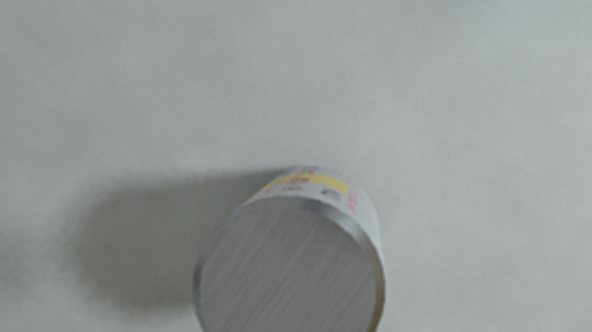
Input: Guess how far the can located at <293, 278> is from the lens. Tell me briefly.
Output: In camera coordinates, the can located at <293, 278> has a depth of 19.9 cm.
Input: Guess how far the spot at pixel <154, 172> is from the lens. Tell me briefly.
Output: In camera coordinates, the spot at pixel <154, 172> has a depth of 31.7 cm.
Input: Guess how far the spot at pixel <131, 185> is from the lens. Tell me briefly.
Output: In camera coordinates, the spot at pixel <131, 185> has a depth of 32.0 cm.
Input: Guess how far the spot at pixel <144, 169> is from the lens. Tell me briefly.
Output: In camera coordinates, the spot at pixel <144, 169> has a depth of 31.8 cm.
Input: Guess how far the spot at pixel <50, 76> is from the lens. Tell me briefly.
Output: In camera coordinates, the spot at pixel <50, 76> has a depth of 31.9 cm.
